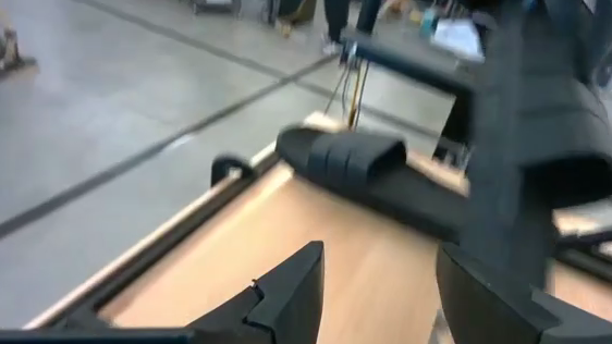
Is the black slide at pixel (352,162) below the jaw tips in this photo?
No

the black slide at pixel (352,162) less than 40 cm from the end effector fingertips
Yes

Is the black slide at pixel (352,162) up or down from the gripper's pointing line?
Down

